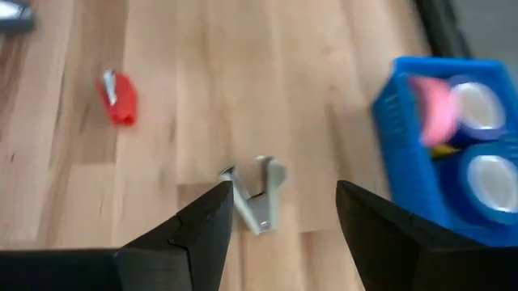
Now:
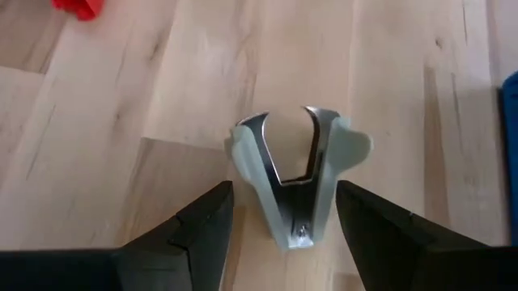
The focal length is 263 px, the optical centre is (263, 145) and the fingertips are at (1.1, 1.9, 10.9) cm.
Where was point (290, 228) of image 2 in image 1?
[258, 221]
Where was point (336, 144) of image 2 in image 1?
[274, 171]
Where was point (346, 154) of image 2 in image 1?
[277, 177]
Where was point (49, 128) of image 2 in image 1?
[126, 194]
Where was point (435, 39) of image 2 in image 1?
[328, 87]
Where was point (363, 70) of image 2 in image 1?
[289, 117]
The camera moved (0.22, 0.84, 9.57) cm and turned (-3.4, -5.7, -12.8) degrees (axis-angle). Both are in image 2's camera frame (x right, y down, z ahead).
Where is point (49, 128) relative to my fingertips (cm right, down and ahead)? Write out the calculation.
Same point in image 1: (126, 194)
Lens distortion: small
Without the rotation = (126, 194) rotated by (3.4, 5.7, 12.8) degrees = (153, 149)
Shift in x = 153 - 49 = 104 px
Pixels from centre = 153 - 263 = -110 px
Depth = (focal length · move right - pixels from centre · move ahead) / shift = (263 · 0.22 - (-110) · 9.57) / 104 = (57.86 - (-1052.7)) / 104 = 1110.56 / 104 = 10.7 cm
Right of the camera = (x - centre x) · depth / focal length = (49 - 263) · 10.7 / 263 = -8.7 cm
Down from the camera = (y - centre y) · depth / focal length = (128 - 145) · 10.7 / 263 = -0.7 cm
Offset = (right, down, depth) - fingertips = (-8.7, -0.7, 10.7) - (1.1, 1.9, 10.9) = (-9.8, -2.6, -0.2) cm
If I closed now, would that point be between the fingertips? no
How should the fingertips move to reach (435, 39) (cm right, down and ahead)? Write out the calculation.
Same point in image 1: (328, 87)
Lens distortion: small
Without the rotation = (328, 87) rotated by (3.4, 5.7, 12.8) degrees = (371, 88)
Shift in x = 371 - 435 = -64 px
Pixels from centre = 371 - 263 = 108 px
Depth = (focal length · move right - pixels from centre · move ahead) / shift = (263 · 0.22 - 108 · 9.57) / (-64) = (57.86 - 1033.56) / (-64) = -975.7 / (-64) = 15.2 cm
Right of the camera ≈ 10.1 cm
Down from the camera ≈ -6.2 cm
Offset = (right, down, depth) - fingertips = (10.1, -6.2, 15.2) - (1.1, 1.9, 10.9) = (9.0, -8.1, 4.3) cm
If I closed now, would that point be between the fingertips? no
